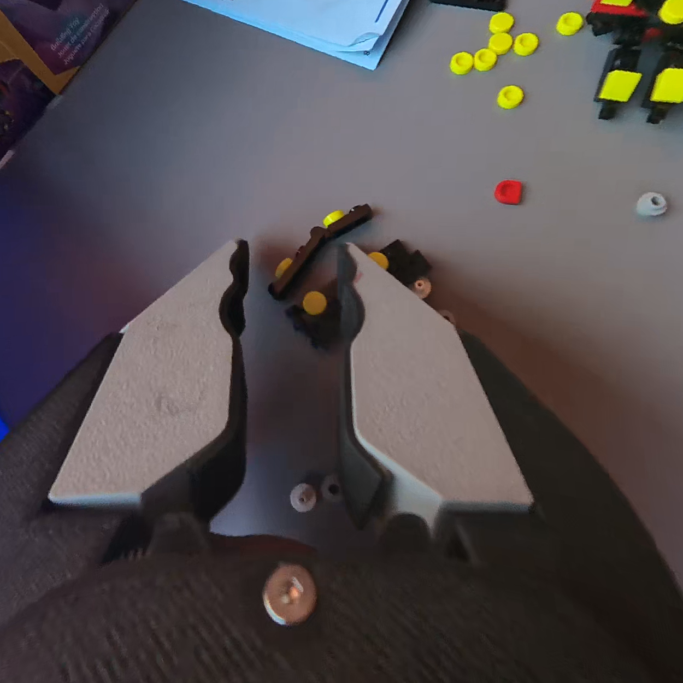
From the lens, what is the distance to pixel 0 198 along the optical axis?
16.2cm

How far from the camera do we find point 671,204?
0.153 meters

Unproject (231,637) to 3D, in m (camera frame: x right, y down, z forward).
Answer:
(-0.012, 0.031, 0.050)

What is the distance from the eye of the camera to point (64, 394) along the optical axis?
0.076 meters

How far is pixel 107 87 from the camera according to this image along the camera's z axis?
6.56 inches

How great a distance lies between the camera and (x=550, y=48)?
161 mm

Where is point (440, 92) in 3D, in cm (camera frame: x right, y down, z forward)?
(3.7, -9.6, 16.1)

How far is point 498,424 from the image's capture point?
0.080 meters

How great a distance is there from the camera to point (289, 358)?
5.94 inches

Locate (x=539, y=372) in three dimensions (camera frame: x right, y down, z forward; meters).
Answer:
(0.060, 0.008, 0.148)

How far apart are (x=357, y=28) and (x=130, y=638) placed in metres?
0.190

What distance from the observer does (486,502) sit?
69 millimetres

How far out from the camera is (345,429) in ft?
0.252
